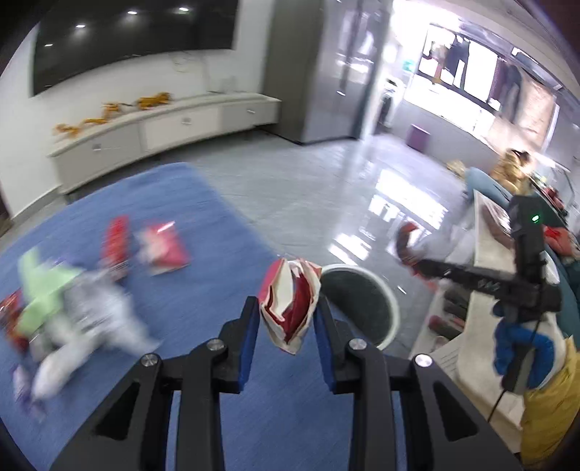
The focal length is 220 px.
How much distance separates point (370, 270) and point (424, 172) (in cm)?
191.2

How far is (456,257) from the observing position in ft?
2.484

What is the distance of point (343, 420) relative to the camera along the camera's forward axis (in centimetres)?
15.5

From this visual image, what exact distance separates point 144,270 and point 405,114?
395.8 cm

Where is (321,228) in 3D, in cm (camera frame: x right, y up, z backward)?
(17.2, 7.5, -109.5)

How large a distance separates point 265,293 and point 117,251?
0.817ft

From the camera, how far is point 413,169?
81.68 inches

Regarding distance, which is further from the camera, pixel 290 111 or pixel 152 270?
pixel 290 111

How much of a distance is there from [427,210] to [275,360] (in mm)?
1719

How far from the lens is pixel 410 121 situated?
9.220 ft

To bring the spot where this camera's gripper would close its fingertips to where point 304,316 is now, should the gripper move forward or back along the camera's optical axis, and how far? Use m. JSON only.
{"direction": "back", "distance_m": 0.021}

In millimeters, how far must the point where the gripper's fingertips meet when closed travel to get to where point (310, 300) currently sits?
23

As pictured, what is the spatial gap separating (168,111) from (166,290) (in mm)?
1396

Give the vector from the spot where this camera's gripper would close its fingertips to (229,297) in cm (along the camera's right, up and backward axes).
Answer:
(-6.7, -2.7, -11.7)

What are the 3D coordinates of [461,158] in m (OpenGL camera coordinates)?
(2.722, 1.330, -2.499)

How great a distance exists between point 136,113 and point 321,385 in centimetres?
166.3

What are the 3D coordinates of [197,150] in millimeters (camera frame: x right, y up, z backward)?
(-696, 719, -1517)

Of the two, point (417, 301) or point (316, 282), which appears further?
point (417, 301)

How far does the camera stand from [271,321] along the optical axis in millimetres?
109

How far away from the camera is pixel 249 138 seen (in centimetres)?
179.6

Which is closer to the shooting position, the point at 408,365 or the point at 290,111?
the point at 408,365

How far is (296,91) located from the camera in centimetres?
153.8

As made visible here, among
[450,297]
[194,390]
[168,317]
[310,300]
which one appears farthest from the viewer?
[450,297]

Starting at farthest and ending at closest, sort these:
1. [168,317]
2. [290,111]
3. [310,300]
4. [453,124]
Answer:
[453,124] > [290,111] > [168,317] > [310,300]

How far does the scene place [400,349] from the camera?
69.1 cm

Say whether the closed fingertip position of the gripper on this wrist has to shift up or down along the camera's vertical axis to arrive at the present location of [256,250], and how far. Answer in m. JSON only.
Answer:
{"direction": "up", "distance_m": 0.026}

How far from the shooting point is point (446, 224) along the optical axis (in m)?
1.390
